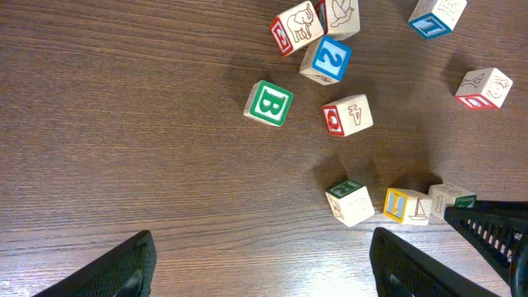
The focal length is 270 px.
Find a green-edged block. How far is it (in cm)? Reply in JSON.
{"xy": [341, 190], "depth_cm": 25.9}
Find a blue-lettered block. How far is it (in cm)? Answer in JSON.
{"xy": [327, 57], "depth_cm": 22.4}
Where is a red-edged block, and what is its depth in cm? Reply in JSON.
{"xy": [283, 41], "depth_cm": 22.9}
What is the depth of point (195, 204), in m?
0.243
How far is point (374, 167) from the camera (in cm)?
28.1
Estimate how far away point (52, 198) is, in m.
0.216
